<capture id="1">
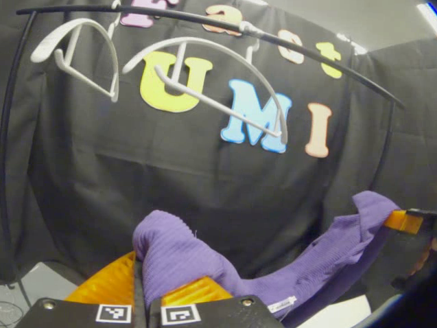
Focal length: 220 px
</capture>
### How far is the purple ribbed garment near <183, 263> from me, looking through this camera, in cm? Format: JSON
{"estimate_cm": 10.5}

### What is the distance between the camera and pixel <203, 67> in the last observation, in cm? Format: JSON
{"estimate_cm": 101.1}

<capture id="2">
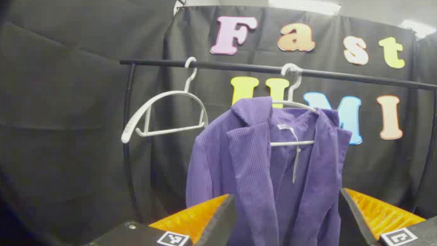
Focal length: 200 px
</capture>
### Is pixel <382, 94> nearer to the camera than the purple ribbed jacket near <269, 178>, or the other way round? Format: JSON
{"estimate": "purple ribbed jacket near <269, 178>"}

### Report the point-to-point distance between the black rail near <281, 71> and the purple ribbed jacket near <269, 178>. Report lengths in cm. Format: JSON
{"estimate_cm": 27.1}

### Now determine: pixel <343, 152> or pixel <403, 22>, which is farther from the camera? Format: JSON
{"estimate": "pixel <403, 22>"}

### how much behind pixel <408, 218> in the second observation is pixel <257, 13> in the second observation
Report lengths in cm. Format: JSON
{"estimate_cm": 115.3}

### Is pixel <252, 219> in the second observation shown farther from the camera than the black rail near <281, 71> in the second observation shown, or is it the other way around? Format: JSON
{"estimate": "black rail near <281, 71> in the second observation shown"}

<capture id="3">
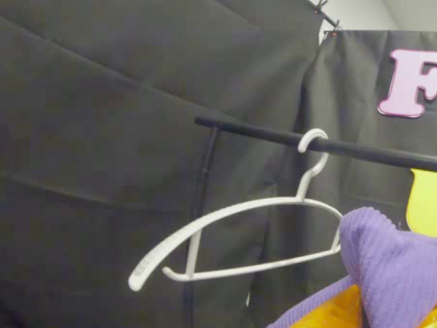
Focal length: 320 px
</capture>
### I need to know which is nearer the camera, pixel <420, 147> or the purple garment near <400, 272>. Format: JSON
{"estimate": "purple garment near <400, 272>"}

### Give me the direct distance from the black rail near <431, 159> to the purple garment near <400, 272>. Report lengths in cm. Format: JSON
{"estimate_cm": 23.6}

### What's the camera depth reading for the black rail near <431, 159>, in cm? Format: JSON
{"estimate_cm": 26.7}

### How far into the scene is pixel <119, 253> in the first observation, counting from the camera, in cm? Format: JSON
{"estimate_cm": 103.1}

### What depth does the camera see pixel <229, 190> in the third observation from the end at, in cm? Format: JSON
{"estimate_cm": 107.6}

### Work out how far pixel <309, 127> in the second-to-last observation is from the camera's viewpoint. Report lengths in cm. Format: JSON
{"estimate_cm": 46.7}

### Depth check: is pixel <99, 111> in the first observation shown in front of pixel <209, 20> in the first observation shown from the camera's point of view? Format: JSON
{"estimate": false}

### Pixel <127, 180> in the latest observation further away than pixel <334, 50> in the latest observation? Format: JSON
{"estimate": false}

